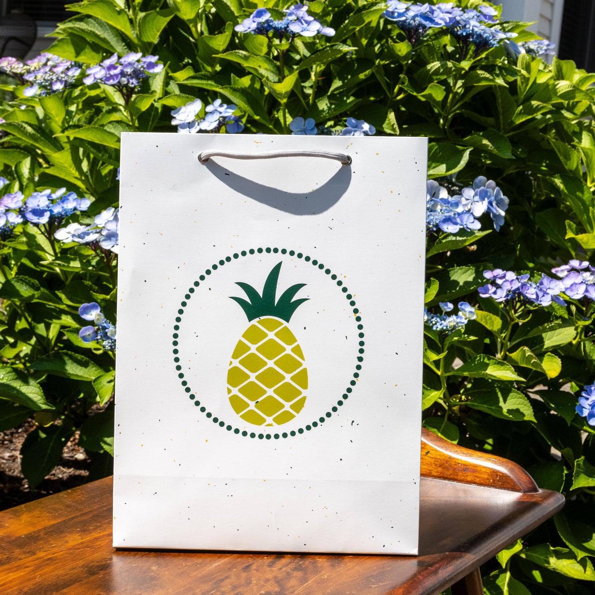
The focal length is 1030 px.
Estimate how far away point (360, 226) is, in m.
0.62
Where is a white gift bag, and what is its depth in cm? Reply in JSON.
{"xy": [268, 344], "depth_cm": 62.3}
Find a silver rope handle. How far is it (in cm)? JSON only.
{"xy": [275, 155], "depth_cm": 62.1}
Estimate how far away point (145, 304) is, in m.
0.62
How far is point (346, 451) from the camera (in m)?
0.62
